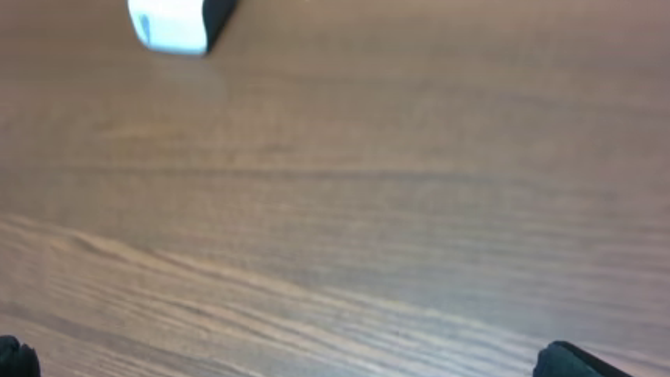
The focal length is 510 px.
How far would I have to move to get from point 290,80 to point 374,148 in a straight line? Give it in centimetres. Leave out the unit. 12.2
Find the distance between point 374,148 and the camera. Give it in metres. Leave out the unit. 0.440
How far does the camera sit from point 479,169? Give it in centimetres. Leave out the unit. 41.7
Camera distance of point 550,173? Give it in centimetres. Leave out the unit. 40.7
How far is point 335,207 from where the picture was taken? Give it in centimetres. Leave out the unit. 41.0
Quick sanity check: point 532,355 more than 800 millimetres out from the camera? no
